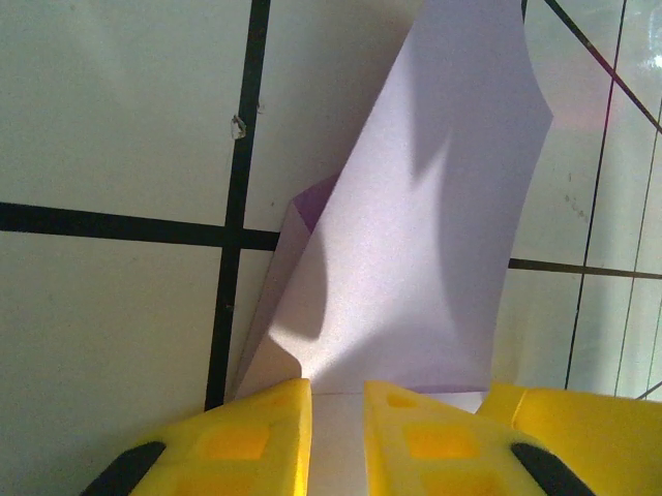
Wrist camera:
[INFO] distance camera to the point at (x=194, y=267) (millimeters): 76
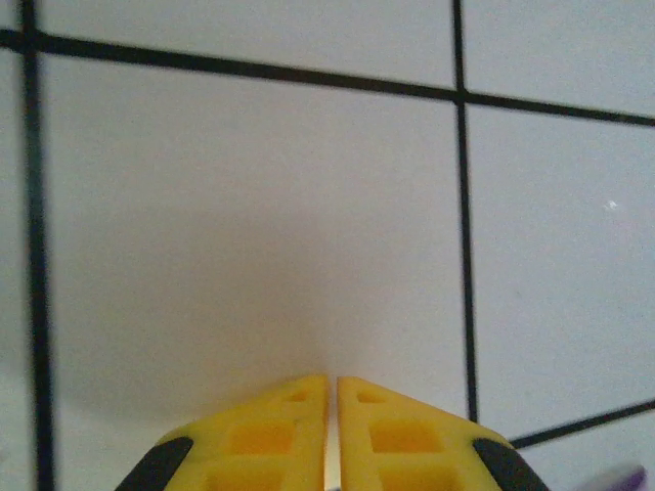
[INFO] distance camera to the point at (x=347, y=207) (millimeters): 99
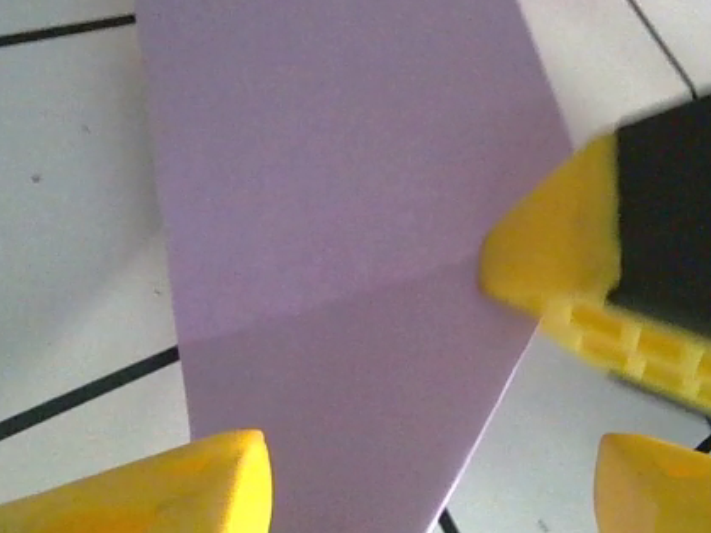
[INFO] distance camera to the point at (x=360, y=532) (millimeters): 134
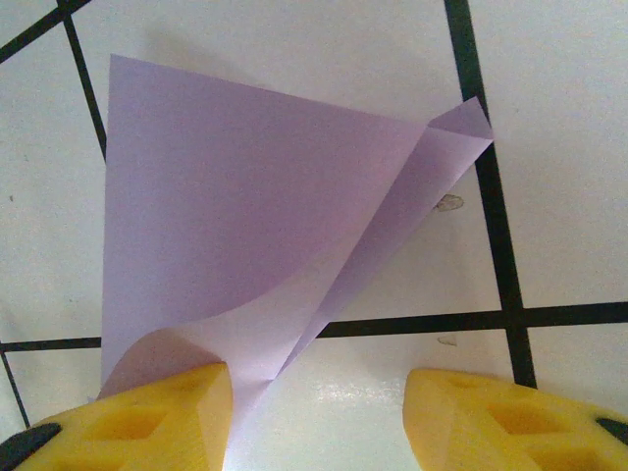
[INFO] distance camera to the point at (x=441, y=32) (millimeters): 66
